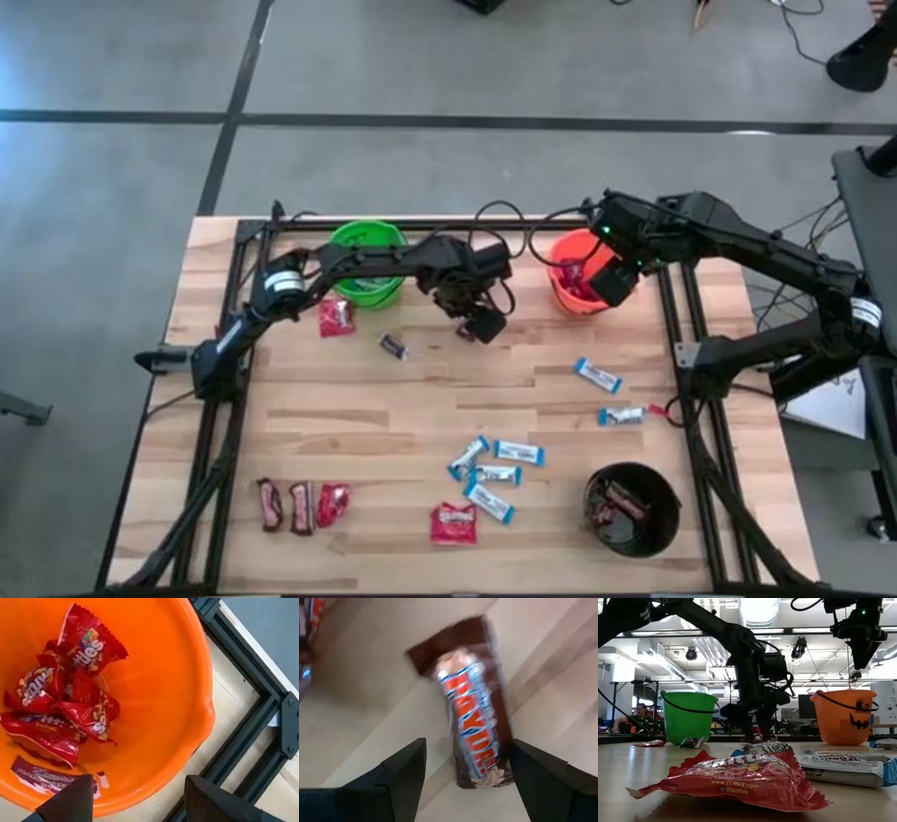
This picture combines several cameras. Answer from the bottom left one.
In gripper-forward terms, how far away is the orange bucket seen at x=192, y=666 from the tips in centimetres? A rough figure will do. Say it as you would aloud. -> Ten centimetres.
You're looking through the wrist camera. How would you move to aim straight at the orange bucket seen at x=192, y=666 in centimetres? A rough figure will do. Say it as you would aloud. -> Right by four centimetres, up by four centimetres.
